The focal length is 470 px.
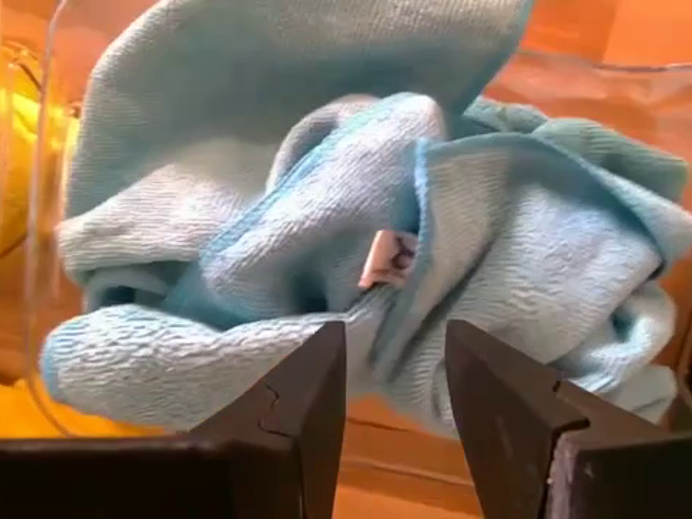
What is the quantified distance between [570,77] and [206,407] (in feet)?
0.764

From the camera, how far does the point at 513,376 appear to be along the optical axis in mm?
74

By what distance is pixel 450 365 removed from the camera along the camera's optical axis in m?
0.099

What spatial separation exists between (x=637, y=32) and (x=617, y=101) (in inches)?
1.39

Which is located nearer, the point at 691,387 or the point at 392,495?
the point at 691,387

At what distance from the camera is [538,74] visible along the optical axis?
0.790 feet

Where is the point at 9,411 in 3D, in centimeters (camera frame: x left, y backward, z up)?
(20.1, -28.1, -9.1)

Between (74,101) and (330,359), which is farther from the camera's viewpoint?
(74,101)

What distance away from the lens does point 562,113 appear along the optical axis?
0.242m

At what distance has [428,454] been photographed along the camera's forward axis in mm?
276

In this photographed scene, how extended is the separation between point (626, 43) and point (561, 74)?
0.115 feet

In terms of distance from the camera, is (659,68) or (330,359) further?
(659,68)

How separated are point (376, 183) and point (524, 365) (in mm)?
72

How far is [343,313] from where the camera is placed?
140 mm

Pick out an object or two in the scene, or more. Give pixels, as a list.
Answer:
- small tag (387, 261)

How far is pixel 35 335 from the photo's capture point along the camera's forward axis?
0.289 m

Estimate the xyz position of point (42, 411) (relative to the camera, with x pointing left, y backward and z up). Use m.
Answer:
(0.179, -0.277, -0.090)

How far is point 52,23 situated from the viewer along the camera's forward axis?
26.4 centimetres
